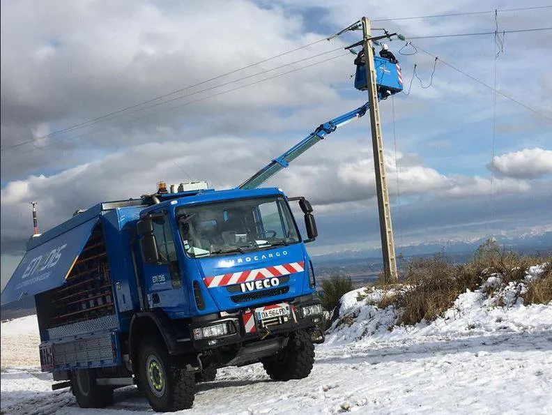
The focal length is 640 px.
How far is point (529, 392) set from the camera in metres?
7.09

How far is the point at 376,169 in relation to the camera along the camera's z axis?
1930 cm

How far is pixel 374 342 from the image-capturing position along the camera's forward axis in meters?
13.5

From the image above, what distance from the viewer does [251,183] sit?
2153cm

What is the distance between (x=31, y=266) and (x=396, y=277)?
9957mm

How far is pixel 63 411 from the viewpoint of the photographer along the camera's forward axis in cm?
1162

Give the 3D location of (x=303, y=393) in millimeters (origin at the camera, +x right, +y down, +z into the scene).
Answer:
(368, 2490, 8594)

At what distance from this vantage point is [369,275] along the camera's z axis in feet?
62.9

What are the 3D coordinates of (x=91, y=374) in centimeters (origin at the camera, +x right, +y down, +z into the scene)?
(-320, 289, 1115)

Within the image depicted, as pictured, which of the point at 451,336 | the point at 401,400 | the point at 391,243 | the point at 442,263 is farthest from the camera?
the point at 391,243

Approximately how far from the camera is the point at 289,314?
9.02 metres

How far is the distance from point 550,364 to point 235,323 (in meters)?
4.12

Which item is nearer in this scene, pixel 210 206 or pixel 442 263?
pixel 210 206

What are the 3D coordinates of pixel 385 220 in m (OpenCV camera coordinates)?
(3.21, 0.37, 18.92)

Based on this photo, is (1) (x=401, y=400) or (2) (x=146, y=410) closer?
(1) (x=401, y=400)

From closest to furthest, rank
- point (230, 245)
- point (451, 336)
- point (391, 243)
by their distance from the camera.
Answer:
point (230, 245) < point (451, 336) < point (391, 243)

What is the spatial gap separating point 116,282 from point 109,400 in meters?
2.55

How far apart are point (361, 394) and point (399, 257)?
35.9 feet

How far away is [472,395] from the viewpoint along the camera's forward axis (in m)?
7.21

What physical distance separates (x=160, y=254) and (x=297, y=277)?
197 cm

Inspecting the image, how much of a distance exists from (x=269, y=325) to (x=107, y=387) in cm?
390

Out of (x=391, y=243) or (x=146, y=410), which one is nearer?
(x=146, y=410)

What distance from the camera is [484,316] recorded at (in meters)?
13.0
